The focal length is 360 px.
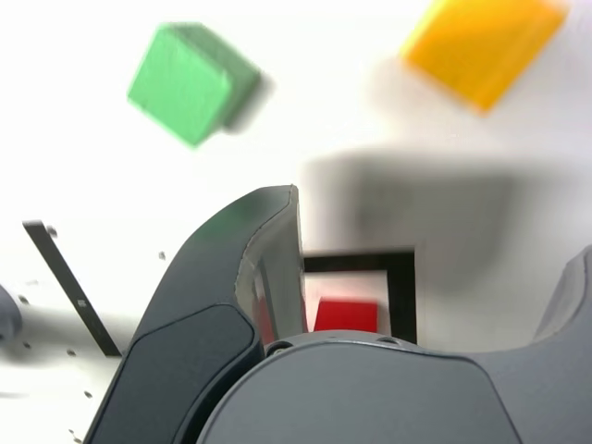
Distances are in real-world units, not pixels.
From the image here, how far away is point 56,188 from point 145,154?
0.267 ft

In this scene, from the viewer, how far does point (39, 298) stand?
320 millimetres

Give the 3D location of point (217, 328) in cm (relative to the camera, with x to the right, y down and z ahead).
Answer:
(-1.5, 2.1, 7.0)

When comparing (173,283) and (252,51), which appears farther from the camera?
(252,51)

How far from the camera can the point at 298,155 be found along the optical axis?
0.682 feet

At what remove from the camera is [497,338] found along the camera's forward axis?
24.5cm

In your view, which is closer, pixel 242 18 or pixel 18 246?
pixel 242 18

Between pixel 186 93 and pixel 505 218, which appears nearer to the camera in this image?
pixel 186 93

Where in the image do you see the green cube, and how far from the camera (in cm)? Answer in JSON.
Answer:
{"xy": [190, 82], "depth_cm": 15.8}

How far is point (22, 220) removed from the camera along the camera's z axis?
27.6cm

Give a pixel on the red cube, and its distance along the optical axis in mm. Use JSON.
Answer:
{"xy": [347, 315], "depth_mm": 243}

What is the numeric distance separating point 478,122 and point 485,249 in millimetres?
77

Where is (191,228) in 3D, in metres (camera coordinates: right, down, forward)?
(-0.069, 0.004, 0.248)

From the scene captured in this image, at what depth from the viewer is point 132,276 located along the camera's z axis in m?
0.282

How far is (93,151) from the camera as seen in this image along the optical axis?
0.763ft

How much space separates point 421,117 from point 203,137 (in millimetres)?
110

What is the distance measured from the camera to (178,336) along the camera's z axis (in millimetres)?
69

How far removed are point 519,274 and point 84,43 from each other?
0.938 feet

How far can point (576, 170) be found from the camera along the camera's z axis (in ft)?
0.600
